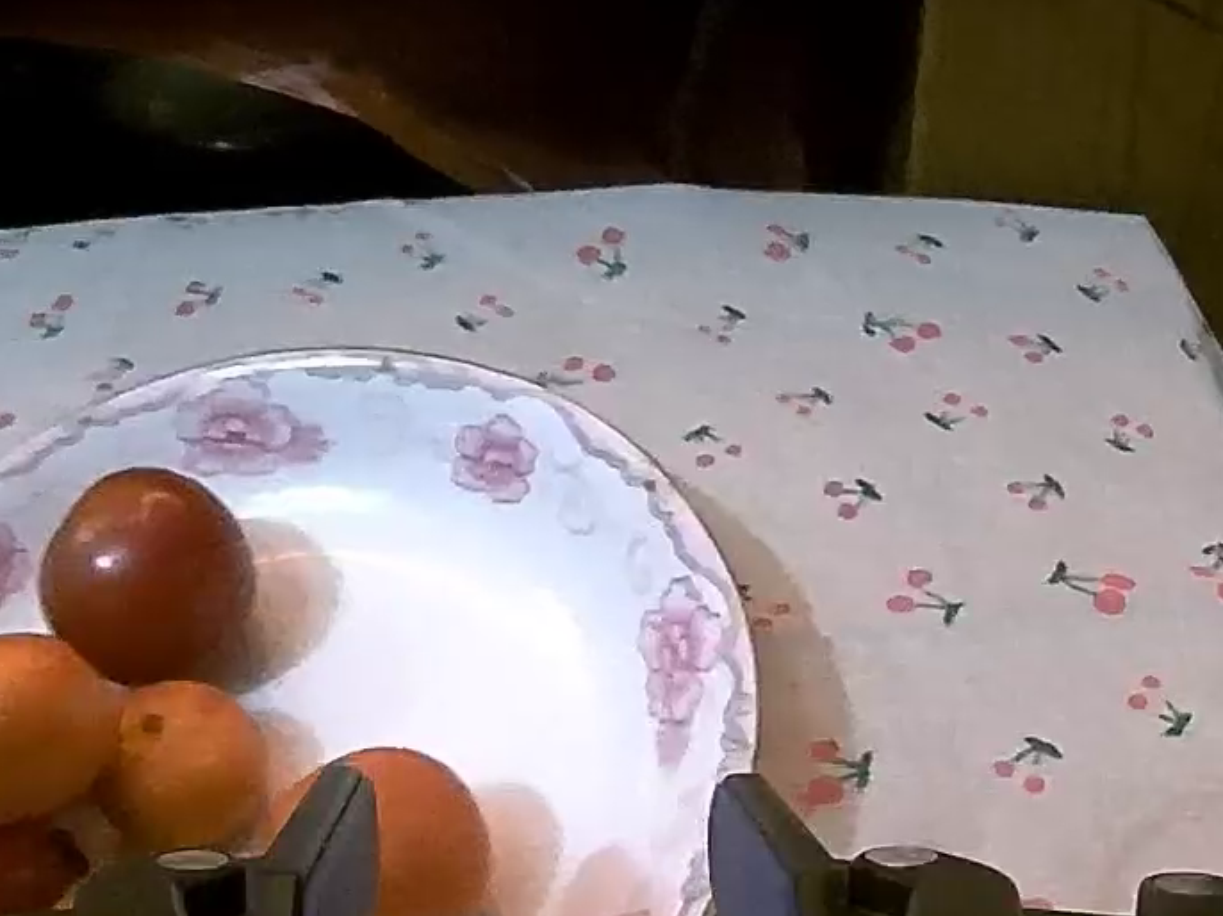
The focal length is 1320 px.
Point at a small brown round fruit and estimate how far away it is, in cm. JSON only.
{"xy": [145, 574], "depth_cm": 23.0}
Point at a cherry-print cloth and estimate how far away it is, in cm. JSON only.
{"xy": [956, 437], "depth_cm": 28.2}
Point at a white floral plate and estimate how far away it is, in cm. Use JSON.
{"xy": [491, 590], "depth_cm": 25.4}
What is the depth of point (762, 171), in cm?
38.7
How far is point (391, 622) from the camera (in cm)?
25.5
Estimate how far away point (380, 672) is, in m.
0.25
